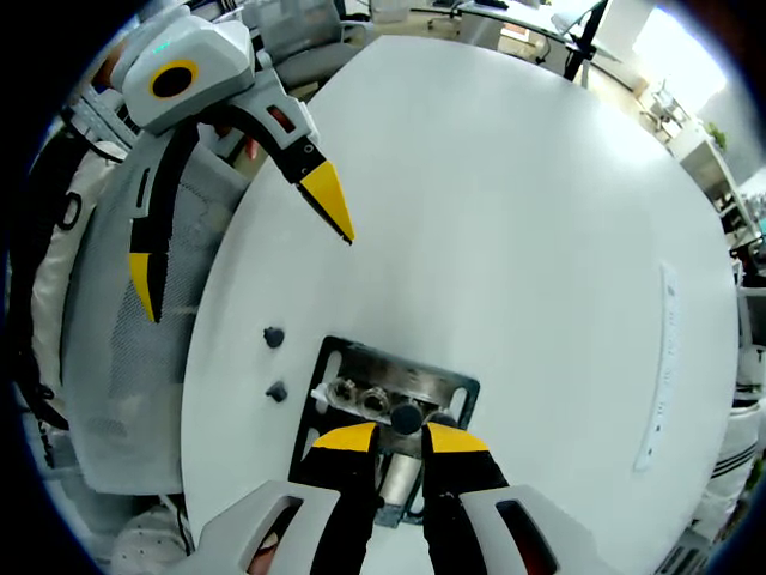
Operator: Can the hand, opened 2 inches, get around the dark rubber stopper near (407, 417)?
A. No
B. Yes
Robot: B
